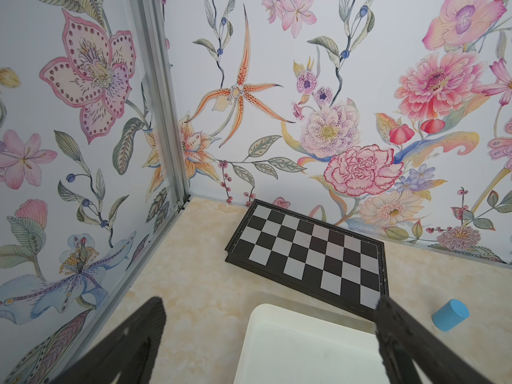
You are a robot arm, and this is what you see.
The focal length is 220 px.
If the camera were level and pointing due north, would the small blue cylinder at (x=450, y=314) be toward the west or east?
east
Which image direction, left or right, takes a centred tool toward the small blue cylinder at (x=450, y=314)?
right
